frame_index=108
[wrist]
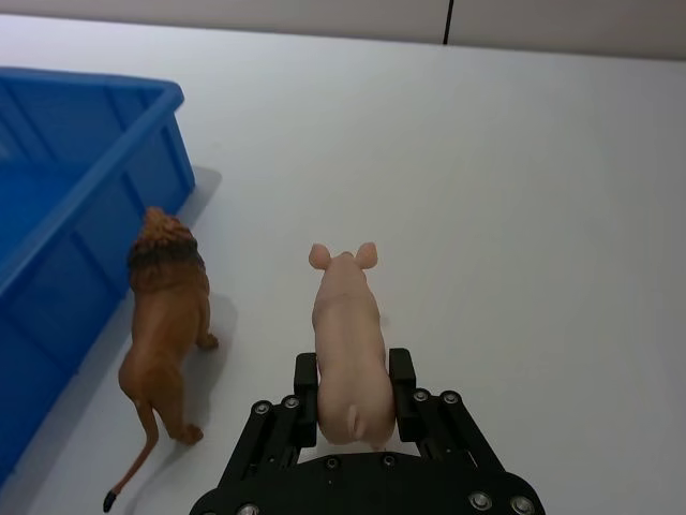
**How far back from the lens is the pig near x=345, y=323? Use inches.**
6.5

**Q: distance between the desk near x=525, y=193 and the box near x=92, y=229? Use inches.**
10.5

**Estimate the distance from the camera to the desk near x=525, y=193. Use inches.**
11.5

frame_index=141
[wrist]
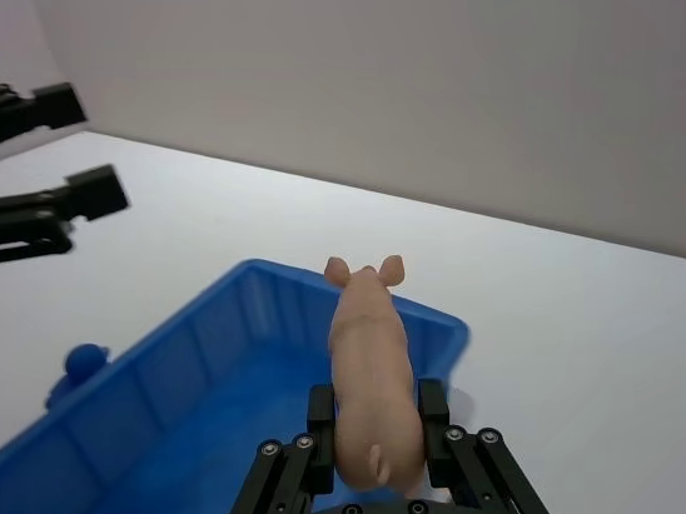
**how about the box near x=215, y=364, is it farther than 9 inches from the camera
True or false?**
True

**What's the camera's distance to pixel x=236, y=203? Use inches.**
23.1

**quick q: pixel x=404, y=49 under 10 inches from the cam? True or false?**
False

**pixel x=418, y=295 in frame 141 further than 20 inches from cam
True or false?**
False

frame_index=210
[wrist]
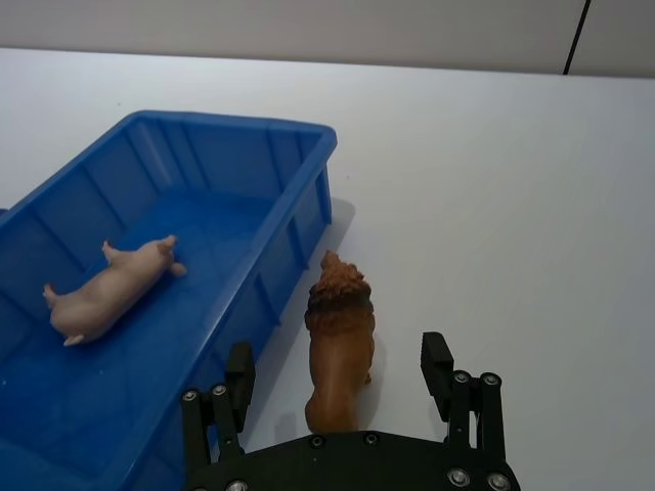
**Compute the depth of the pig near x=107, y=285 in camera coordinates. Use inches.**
9.8

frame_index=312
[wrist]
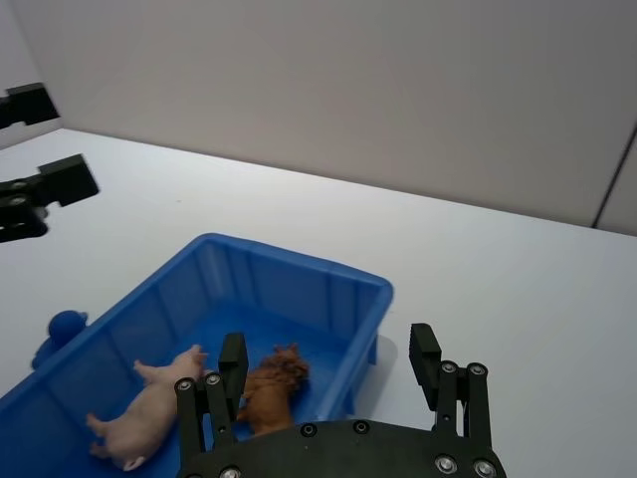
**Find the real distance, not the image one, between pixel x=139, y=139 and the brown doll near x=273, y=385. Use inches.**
22.7

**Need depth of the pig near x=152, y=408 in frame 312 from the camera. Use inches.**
9.9

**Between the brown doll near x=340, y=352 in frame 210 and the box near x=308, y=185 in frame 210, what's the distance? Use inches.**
4.0

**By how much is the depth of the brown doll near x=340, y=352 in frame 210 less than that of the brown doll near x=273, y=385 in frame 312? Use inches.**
3.3

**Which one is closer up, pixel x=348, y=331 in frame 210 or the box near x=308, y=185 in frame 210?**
pixel x=348, y=331 in frame 210

